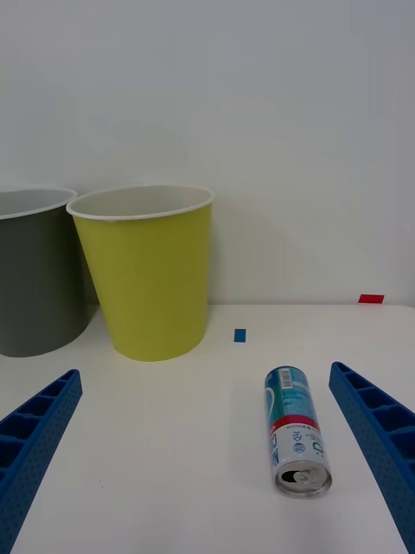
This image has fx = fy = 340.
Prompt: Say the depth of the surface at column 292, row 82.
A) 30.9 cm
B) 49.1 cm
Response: B

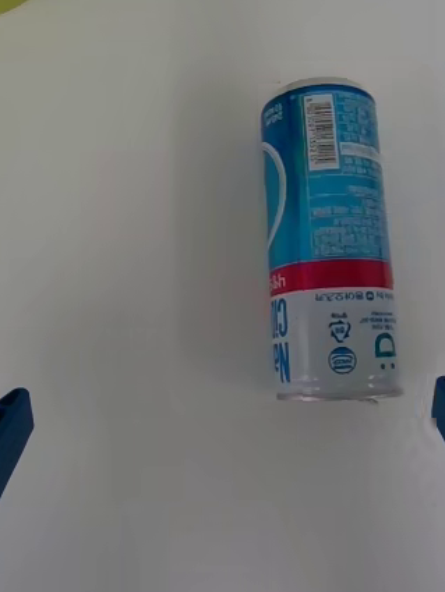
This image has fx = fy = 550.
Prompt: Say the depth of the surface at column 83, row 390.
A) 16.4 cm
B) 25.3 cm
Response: B

